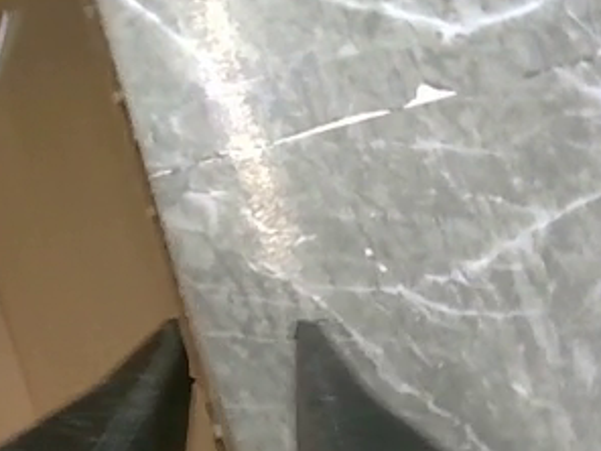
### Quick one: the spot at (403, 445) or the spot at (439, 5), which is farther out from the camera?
The spot at (439, 5)

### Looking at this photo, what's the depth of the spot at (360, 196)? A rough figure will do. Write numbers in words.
Forty-two centimetres

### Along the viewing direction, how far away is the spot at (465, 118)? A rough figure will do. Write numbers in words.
Forty-three centimetres

